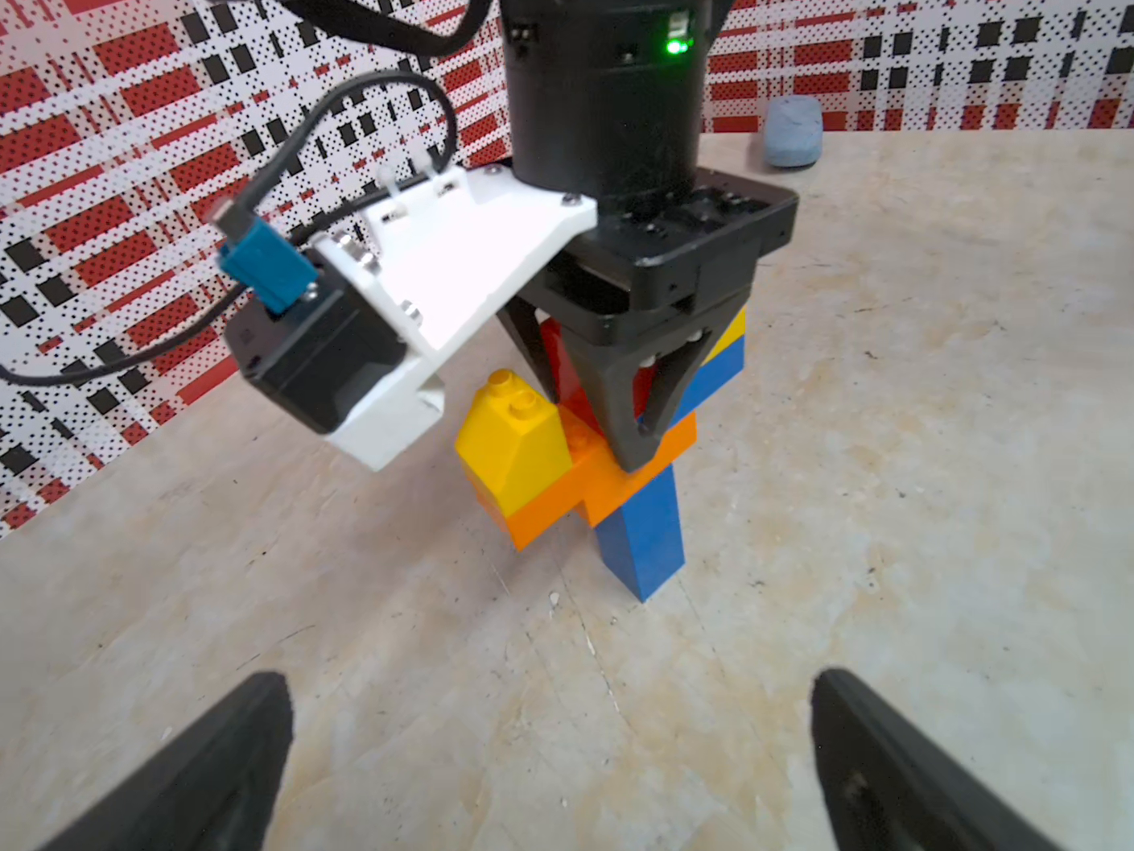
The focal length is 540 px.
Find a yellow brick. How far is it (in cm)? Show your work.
Pixel: (512, 445)
Edges: (474, 396), (549, 485)
Size in pixels = sqrt((549 - 474)^2 + (485 - 396)^2) = 116 px
Actual size: about 4.0 cm
Distance from the camera = focal length * actual size / size in pixels = 540 * 4.0 / 116 = 18.6 cm
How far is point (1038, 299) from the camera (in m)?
0.365
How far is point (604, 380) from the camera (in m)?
0.162
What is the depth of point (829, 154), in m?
0.593
